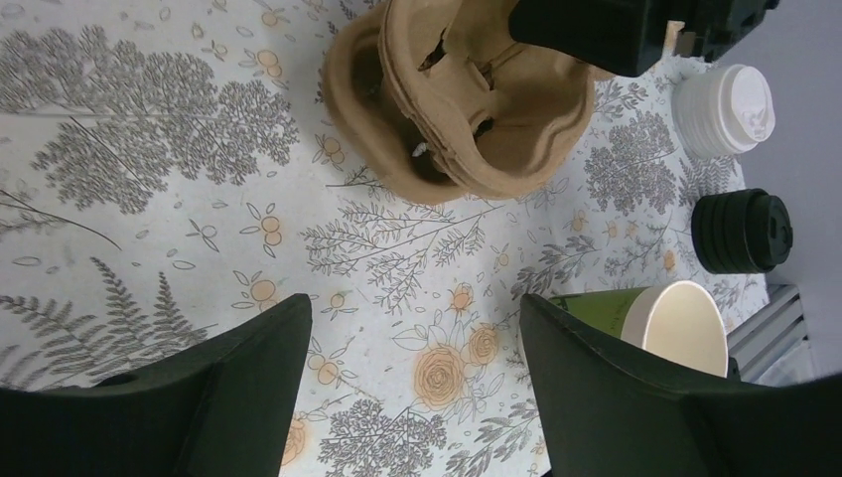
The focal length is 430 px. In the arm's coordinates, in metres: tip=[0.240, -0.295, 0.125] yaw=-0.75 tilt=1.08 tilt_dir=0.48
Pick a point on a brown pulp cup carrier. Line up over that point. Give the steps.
Brown pulp cup carrier: at (495, 129)
Spot straight below the gripper: (313, 293)
Gap right in the image ≈ 0.072 m
Gap up in the image ≈ 0.088 m
Image right, in the arm's axes = (cos(yaw), sin(yaw)) = (cos(-0.75), sin(-0.75)) = (0.732, -0.682)
Image up, in the arm's axes = (-sin(yaw), cos(yaw)) = (0.682, 0.732)
Move = gap right × image right + gap up × image up = 0.072 × (0.732, -0.682) + 0.088 × (0.682, 0.732) = (0.113, 0.015) m
Goal = tip + move = (0.240, -0.295) + (0.113, 0.015) = (0.353, -0.280) m
Length of the move = √(0.113² + 0.015²) = 0.114 m
Already lined up (within 0.02 m)? 0.114 ≥ 0.02, so no
